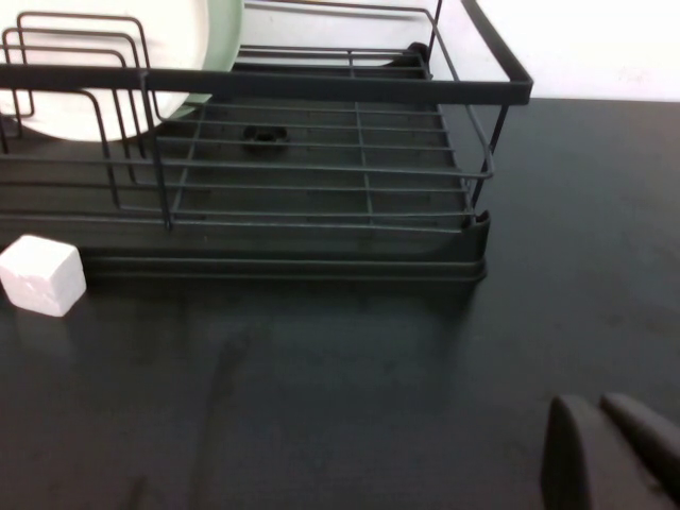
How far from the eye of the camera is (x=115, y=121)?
506 mm

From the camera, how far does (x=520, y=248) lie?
0.482 meters

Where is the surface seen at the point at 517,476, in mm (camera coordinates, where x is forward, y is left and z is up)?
(329, -91, -105)

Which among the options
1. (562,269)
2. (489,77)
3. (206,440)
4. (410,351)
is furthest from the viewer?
(489,77)

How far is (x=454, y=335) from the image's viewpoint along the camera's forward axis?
0.402 m

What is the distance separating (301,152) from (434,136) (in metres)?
0.127

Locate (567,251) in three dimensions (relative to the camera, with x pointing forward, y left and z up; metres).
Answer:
(0.484, -0.172, 0.014)

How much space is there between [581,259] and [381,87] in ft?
0.709

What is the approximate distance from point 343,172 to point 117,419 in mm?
261

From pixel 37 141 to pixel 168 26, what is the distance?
0.135 metres

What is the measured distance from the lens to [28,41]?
0.503 m

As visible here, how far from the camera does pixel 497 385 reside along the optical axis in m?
0.374

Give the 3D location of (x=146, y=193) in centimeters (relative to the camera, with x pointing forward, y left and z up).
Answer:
(46.5, 13.8, 5.5)

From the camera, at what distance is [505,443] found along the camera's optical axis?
34.3 cm

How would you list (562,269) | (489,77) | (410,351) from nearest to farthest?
(410,351) → (562,269) → (489,77)

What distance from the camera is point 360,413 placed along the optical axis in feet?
1.148

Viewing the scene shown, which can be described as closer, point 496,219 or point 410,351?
point 410,351

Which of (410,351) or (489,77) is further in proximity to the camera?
(489,77)

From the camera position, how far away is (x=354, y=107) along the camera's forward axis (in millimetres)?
611

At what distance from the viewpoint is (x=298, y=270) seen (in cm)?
43.2

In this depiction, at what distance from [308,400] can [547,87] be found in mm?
550
